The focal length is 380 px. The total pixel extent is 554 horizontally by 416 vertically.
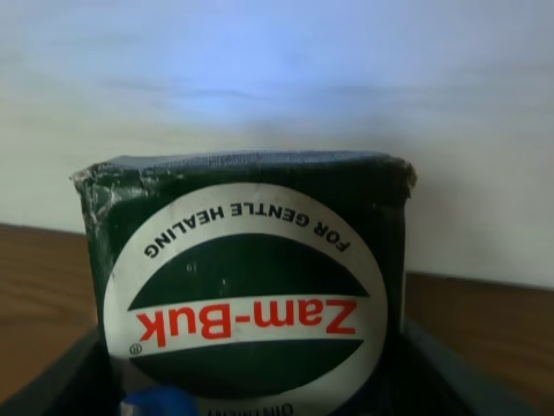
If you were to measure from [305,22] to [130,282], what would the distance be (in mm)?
118

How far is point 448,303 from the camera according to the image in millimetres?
246

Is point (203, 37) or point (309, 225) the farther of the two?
point (203, 37)

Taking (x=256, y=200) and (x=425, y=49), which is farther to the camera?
(x=425, y=49)

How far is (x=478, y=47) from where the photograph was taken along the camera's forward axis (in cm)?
14.0

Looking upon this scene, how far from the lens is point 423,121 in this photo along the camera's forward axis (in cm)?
16.6

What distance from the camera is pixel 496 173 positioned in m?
0.183

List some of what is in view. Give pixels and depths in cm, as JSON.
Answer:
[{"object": "dark green Zam-Buk box", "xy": [244, 312], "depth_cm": 6.9}, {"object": "pale wall", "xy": [222, 81], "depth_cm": 16.5}]

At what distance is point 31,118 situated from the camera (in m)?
0.200

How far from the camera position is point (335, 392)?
75mm

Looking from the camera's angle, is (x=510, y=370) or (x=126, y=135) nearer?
(x=126, y=135)

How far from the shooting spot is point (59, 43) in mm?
163

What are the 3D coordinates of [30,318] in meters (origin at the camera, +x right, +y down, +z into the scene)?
(-0.167, 0.075, 0.237)

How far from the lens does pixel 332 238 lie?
7.1 cm

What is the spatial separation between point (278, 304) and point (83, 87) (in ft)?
0.544

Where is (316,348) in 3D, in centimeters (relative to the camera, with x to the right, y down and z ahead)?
(0.7, 2.7, 7.3)

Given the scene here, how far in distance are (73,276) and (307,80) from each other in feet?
0.699

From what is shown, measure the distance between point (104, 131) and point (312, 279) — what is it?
0.172 meters
